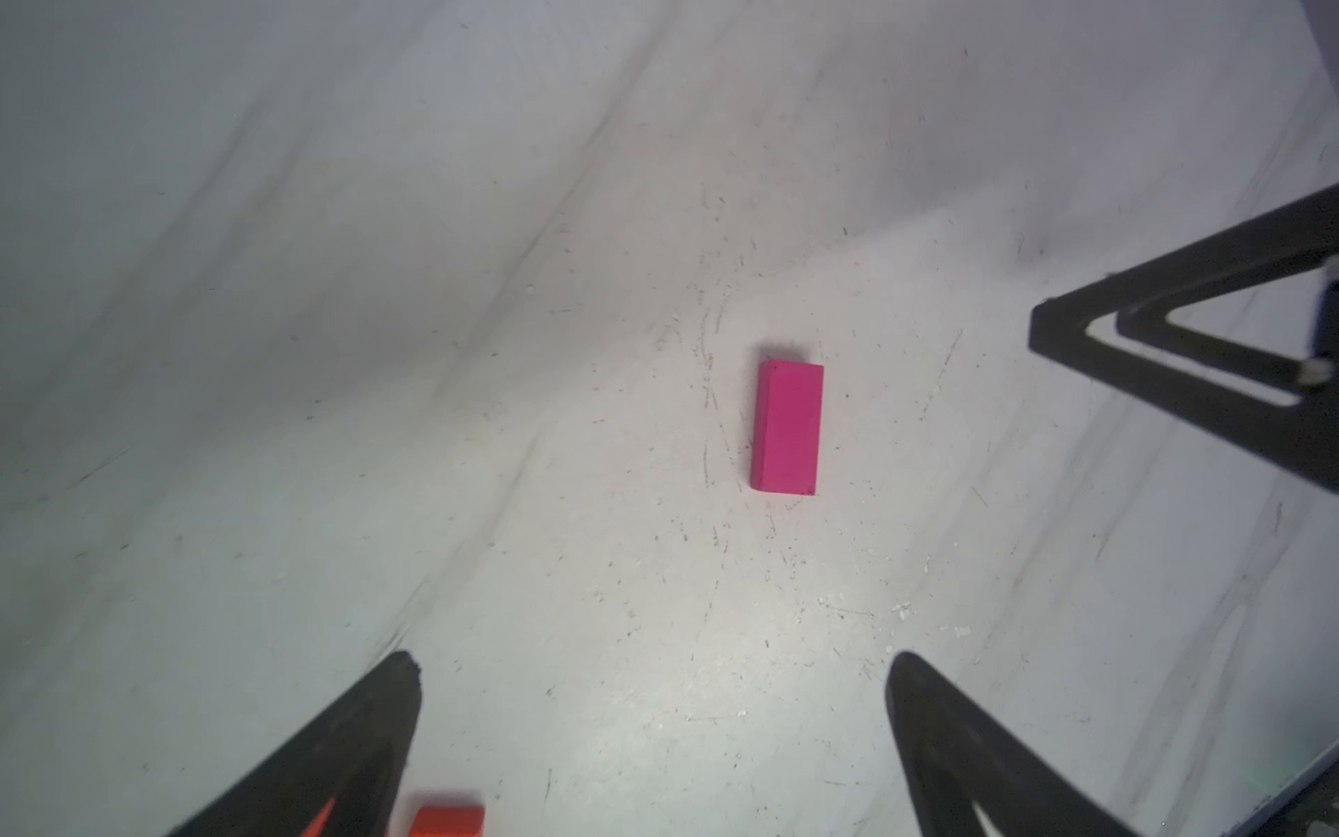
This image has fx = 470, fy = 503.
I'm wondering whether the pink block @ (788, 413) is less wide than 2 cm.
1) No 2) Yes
1
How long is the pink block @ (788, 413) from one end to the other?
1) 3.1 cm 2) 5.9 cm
2
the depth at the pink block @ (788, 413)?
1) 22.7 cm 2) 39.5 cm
1
